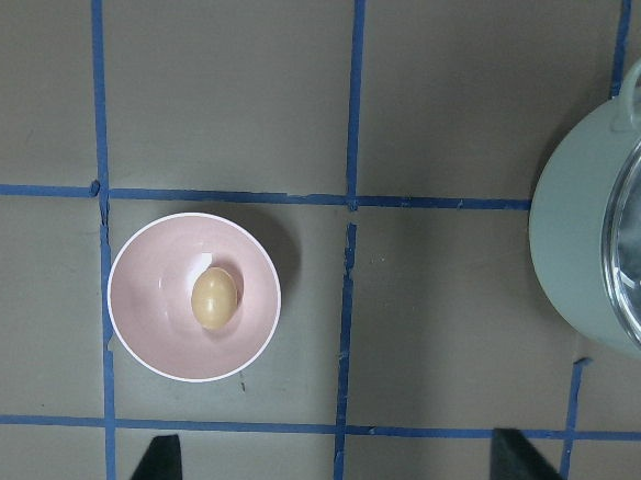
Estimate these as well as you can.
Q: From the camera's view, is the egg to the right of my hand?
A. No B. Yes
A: A.
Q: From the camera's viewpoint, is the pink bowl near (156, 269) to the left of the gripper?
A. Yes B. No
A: A.
